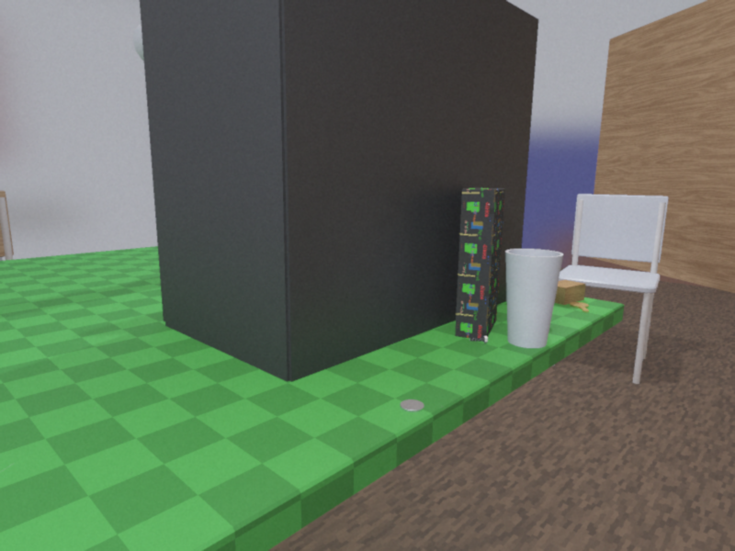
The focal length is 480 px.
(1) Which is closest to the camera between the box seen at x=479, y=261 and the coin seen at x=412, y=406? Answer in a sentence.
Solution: That's the coin.
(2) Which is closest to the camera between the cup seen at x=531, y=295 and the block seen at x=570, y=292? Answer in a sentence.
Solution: That's the cup.
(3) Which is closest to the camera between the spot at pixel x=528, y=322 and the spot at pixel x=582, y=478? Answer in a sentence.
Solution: That's the spot at pixel x=528, y=322.
